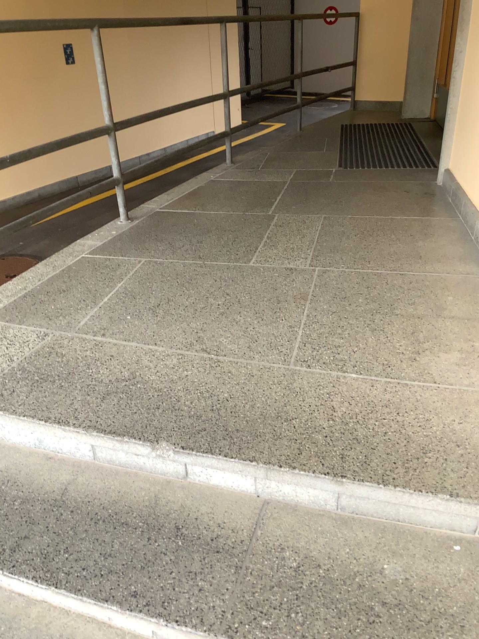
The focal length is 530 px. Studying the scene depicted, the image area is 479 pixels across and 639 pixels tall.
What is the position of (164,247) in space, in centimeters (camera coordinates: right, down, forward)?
(-34, -30, 245)

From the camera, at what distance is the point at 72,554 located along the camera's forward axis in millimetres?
1195

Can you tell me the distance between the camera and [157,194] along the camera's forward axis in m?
3.15

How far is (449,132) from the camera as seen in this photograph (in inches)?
118

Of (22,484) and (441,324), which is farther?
(441,324)

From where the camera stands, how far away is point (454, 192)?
289cm

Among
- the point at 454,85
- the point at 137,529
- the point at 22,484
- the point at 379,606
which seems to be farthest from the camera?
the point at 454,85

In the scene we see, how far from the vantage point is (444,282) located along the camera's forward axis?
78.1 inches

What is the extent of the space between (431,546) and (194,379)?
0.73 m

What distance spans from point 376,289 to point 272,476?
96 centimetres

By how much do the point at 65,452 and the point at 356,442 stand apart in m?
0.80

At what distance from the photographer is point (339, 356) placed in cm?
159

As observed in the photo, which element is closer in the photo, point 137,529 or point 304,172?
point 137,529

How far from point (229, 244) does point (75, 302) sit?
2.56ft

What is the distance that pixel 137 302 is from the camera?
197 cm

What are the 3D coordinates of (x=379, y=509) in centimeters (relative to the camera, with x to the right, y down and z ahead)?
(32, 45, 122)

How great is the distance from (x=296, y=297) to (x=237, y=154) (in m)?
2.32

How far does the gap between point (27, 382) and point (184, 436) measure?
21.9 inches

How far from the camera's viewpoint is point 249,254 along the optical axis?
233 cm

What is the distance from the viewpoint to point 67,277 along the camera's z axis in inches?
86.6

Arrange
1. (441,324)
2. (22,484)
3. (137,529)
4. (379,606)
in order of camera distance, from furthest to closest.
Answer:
(441,324) > (22,484) > (137,529) > (379,606)

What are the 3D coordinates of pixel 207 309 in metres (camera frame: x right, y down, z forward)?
(-0.11, -0.01, 1.89)

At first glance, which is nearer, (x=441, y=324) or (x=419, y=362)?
(x=419, y=362)
